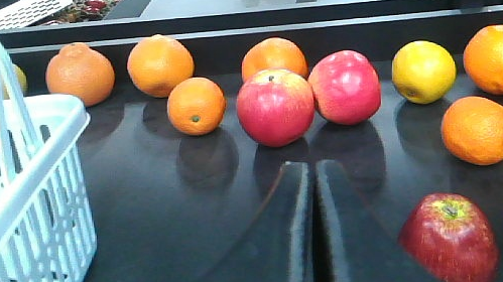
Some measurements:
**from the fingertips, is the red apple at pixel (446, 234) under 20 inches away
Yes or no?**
Yes.

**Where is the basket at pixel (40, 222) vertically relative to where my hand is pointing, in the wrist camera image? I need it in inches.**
down by 6.1

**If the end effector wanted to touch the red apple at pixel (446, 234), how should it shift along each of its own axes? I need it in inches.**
right by 3.9, then down by 6.5, then forward by 7.6

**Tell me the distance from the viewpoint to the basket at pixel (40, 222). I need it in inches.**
14.2

